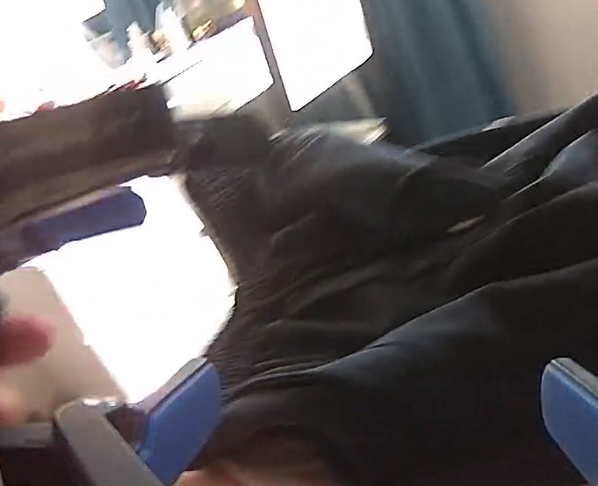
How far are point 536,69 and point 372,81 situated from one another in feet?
1.625

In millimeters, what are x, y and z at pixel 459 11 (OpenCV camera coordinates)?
(437, -644, 1706)

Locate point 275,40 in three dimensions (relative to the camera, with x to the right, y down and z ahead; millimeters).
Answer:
(-53, -401, 1266)

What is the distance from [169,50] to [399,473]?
1536mm

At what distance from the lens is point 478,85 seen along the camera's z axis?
1790mm

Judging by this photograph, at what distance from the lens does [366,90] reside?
1.962 m

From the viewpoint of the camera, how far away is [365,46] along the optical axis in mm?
1508

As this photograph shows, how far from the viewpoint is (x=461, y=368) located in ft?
1.291

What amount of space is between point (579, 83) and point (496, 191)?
141.9 centimetres

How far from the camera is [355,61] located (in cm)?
148.3

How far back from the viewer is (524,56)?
5.790 feet

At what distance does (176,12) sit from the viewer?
1.778 m

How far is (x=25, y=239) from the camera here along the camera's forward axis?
16.9 centimetres

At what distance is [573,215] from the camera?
1.467ft

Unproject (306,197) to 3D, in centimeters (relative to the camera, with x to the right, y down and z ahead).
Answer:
(0.6, -4.2, 60.4)
